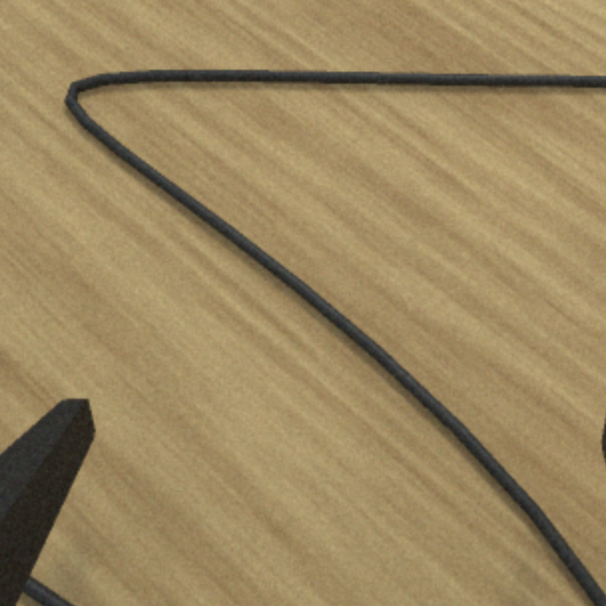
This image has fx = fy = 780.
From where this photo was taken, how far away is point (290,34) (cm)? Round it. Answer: Approximately 27cm.
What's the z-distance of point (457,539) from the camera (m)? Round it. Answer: Its depth is about 0.20m.
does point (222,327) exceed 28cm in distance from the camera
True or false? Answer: false
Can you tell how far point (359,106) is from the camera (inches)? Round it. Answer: Around 10in.
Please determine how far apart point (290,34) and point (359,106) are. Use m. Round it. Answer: ~0.04m
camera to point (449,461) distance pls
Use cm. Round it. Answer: The depth is 20cm.
